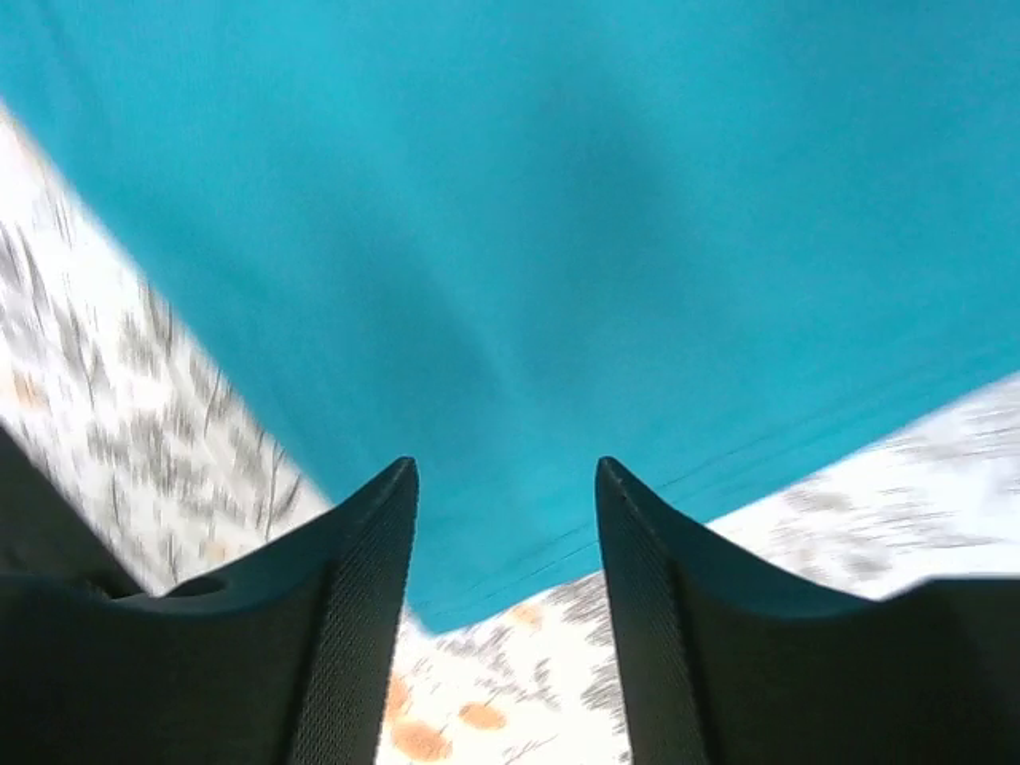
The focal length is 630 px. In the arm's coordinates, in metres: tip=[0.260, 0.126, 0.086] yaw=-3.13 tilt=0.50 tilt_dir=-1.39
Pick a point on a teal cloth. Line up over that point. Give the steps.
Teal cloth: pixel (504, 243)
Spot straight below the gripper: (527, 365)
Offset right in the picture ~ -0.008 m
Offset up in the picture ~ 0.042 m
Picture right, in the arm's axes = (cos(yaw), sin(yaw)) = (cos(-3.13), sin(-3.13)) = (-1.000, -0.012)
Picture up, in the arm's axes = (-sin(yaw), cos(yaw)) = (0.012, -1.000)
Move = offset right * picture right + offset up * picture up = -0.008 * (-1.000, -0.012) + 0.042 * (0.012, -1.000) = (0.009, -0.042) m
Goal = tip + move = (0.260, 0.126) + (0.009, -0.042) = (0.269, 0.084) m
Distance to move = sqrt(0.009**2 + (-0.042)**2) = 0.043 m
Lined up already (within 0.02 m)? 0.043 >= 0.02, so no
